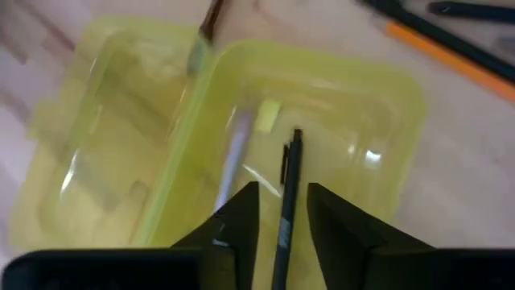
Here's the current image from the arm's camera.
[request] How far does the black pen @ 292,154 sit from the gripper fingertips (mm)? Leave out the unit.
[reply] 86
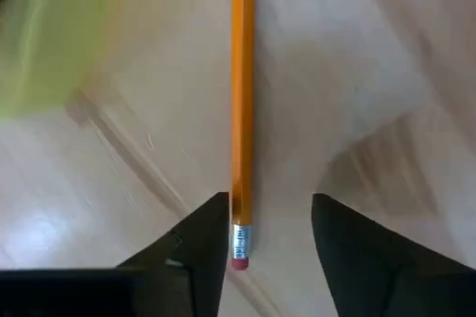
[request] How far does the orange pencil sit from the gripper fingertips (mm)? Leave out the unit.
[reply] 69
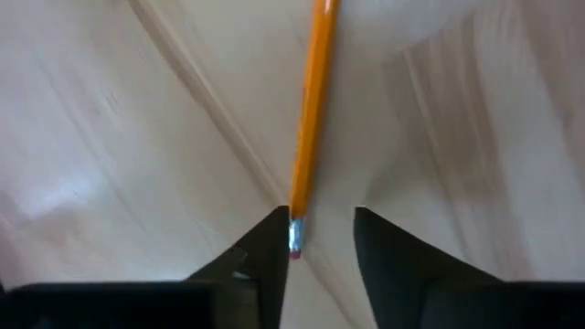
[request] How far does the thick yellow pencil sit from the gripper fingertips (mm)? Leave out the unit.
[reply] 61
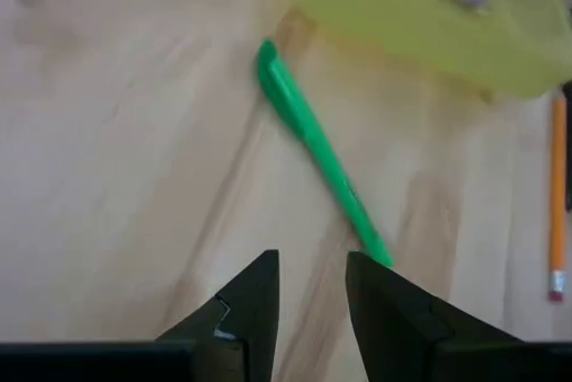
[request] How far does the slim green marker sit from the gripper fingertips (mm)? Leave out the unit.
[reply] 112
